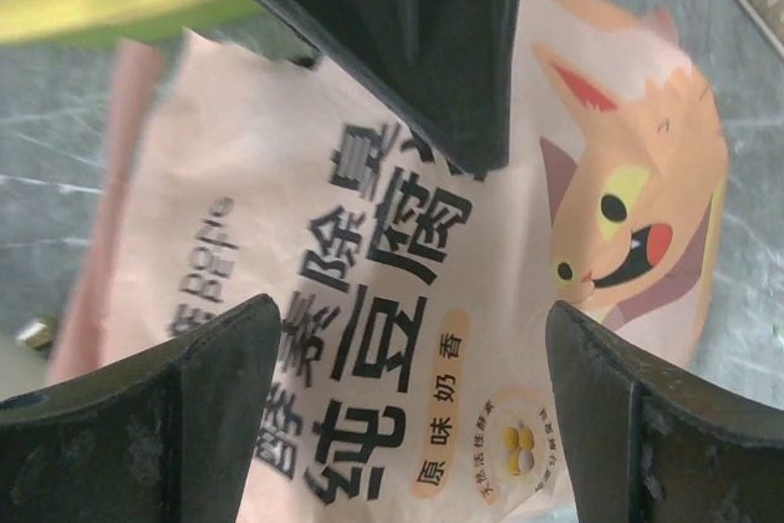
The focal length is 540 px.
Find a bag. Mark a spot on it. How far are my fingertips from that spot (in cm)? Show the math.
Where the fingertips would meet: pixel (412, 309), depth ≈ 14.9 cm
Bag: pixel (415, 258), depth ≈ 15.1 cm
Ahead = object depth − fingertip depth = 15.1 − 14.9 = 0.2 cm
Right of the fingertips ≈ 0.1 cm
Down from the fingertips ≈ -1.4 cm
Distance = √(ahead² + right² + down²) = √(0.2² + 0.1² + (-1.4)²) = 1.4 cm
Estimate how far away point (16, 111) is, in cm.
42.1
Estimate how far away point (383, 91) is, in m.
0.119
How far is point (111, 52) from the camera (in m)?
0.390
